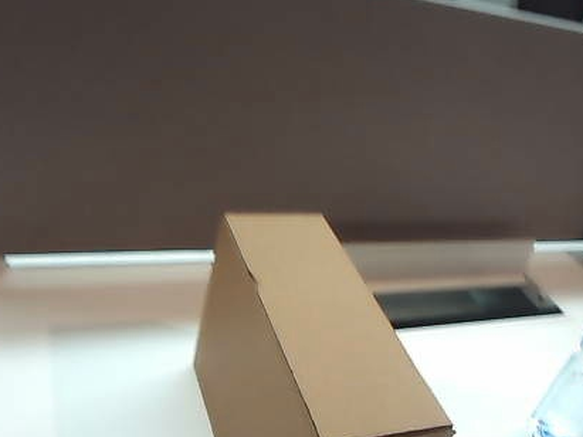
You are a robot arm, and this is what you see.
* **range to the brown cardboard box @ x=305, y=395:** 384mm
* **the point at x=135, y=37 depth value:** 566mm
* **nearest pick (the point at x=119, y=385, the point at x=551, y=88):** The point at x=119, y=385
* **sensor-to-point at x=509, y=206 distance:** 867mm
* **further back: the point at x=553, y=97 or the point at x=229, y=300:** The point at x=553, y=97
